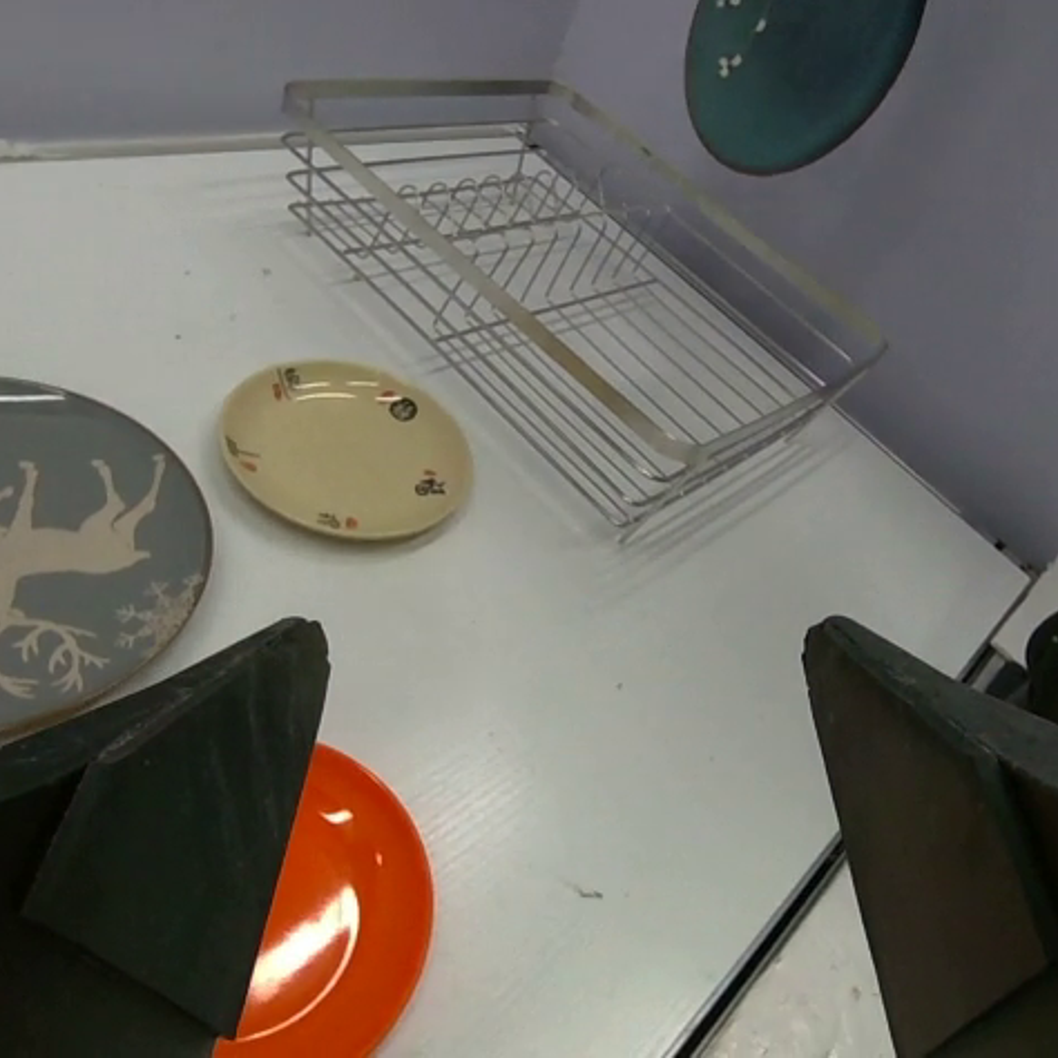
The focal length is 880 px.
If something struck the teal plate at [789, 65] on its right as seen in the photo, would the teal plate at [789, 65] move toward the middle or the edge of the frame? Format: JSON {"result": "the middle"}
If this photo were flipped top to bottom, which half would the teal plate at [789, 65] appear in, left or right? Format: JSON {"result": "right"}
